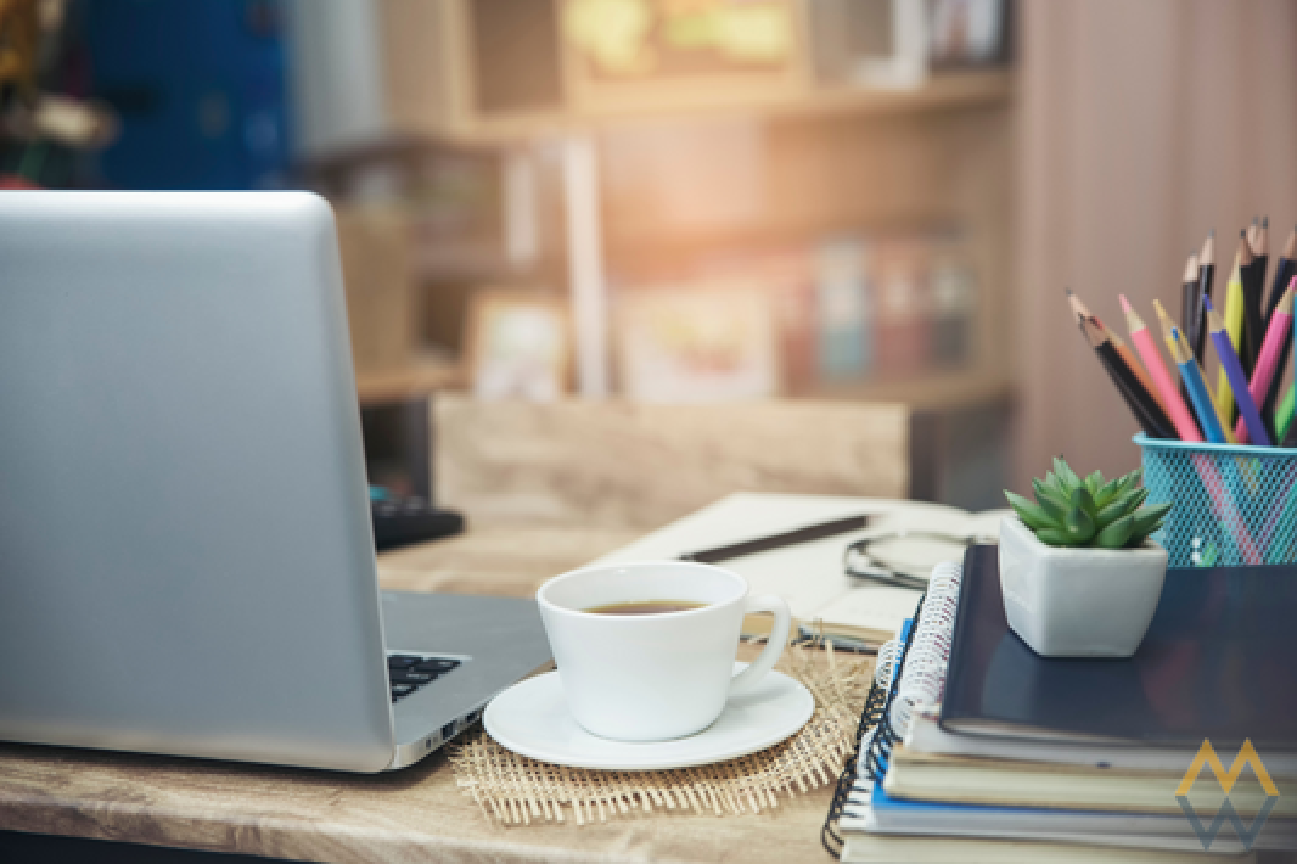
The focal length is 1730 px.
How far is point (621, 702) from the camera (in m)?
0.74
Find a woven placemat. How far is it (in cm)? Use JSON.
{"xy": [694, 784], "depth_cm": 72.8}
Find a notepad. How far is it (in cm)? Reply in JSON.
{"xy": [813, 560], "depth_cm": 104.0}
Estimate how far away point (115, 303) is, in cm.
70.2
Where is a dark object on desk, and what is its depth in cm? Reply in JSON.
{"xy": [777, 541], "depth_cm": 108.4}
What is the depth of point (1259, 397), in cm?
89.3
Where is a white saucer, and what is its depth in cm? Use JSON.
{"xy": [580, 748], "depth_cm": 74.5}
